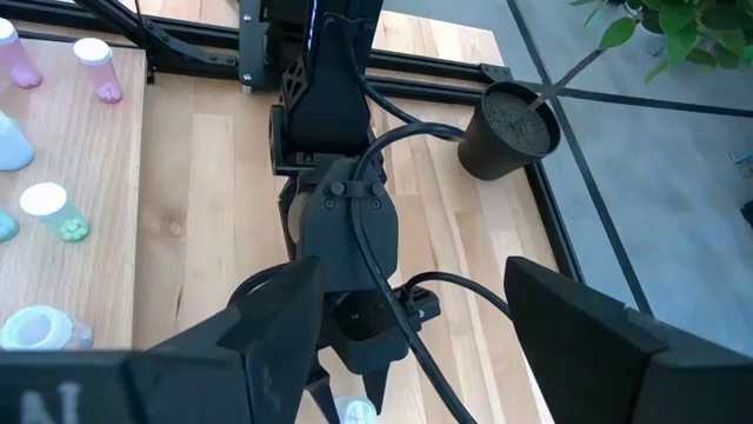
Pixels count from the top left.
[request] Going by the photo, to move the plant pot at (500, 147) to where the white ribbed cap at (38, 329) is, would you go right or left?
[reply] left
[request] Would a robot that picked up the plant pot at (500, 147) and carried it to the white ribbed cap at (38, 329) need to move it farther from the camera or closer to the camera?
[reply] closer
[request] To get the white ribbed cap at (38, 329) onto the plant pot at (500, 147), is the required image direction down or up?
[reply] up
